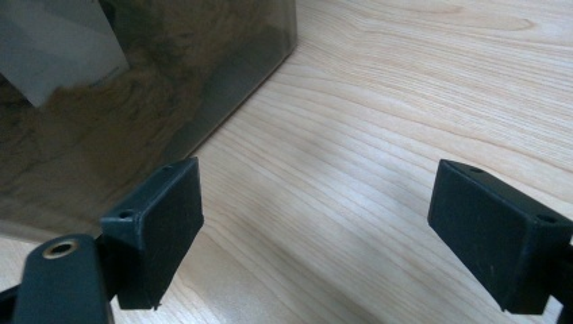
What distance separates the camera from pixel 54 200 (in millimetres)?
105

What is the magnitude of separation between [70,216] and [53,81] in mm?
52

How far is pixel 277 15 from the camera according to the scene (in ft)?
0.584

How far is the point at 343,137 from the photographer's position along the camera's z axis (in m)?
0.160

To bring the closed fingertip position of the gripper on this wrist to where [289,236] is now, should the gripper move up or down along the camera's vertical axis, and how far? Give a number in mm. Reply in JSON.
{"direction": "down", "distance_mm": 28}

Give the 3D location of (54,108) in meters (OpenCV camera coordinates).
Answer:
(-0.086, -0.020, 0.109)

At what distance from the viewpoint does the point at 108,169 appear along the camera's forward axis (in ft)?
0.404

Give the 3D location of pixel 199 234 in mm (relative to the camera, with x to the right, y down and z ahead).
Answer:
(-43, 36, 145)

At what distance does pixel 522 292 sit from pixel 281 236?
91mm

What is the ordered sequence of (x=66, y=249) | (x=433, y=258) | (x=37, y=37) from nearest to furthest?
(x=66, y=249)
(x=37, y=37)
(x=433, y=258)

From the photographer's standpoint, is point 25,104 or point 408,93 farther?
point 408,93

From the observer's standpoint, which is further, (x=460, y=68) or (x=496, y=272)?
(x=460, y=68)

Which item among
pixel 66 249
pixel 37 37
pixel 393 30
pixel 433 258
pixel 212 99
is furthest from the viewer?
pixel 393 30

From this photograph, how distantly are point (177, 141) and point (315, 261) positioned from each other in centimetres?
9.4

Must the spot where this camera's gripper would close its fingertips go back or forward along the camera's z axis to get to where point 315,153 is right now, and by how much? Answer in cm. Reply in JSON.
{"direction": "forward", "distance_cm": 4.5}

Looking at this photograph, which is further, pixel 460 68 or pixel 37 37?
pixel 460 68

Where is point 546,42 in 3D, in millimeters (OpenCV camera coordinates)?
(150, -69, 169)

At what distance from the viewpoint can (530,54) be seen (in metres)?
0.166

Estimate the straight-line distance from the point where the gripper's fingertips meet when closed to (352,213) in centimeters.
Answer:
3.7

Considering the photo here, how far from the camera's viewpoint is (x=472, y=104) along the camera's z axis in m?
0.155

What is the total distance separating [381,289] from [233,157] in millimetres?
100

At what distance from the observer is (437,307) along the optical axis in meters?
0.112

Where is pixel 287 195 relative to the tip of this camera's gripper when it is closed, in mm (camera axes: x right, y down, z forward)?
(-8, 10, 35)

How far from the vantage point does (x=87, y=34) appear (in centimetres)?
10.7

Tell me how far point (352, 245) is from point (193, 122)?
0.342ft

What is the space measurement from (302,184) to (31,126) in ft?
0.367

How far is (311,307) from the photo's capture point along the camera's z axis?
4.70 inches
